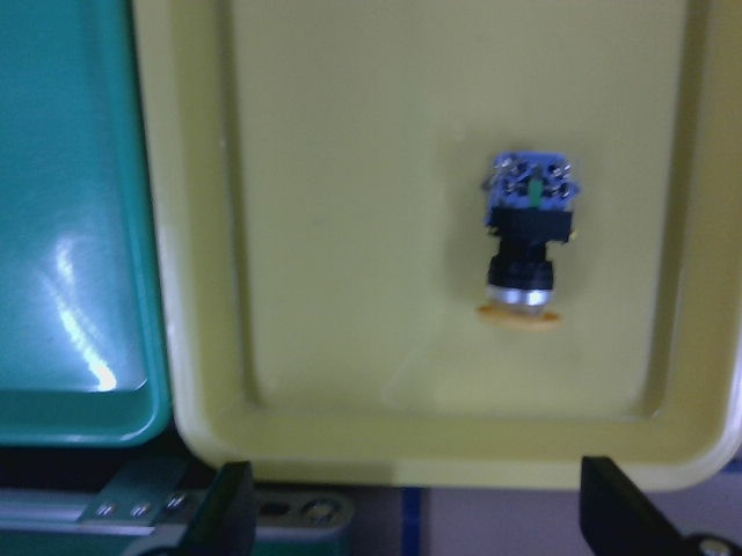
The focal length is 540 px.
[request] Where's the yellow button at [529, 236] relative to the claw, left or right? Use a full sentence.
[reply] The lateral correction needed for the yellow button at [529, 236] is to the right.
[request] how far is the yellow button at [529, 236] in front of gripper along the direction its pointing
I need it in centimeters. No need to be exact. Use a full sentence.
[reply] In the gripper's forward direction, the gap from the tips to the yellow button at [529, 236] measures 8 cm.
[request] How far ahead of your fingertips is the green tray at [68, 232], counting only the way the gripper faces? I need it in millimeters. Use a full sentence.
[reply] Along where the gripper points, the separation between its tips and the green tray at [68, 232] is 111 mm.
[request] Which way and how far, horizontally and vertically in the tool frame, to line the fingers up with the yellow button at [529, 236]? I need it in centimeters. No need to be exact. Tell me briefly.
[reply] You'd move 5 cm to the right and 7 cm up.
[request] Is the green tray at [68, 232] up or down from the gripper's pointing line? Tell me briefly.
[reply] Move up.
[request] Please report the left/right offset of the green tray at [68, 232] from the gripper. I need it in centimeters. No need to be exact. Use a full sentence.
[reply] The side-to-side move that centers the gripper on the green tray at [68, 232] is 16 cm to the left.
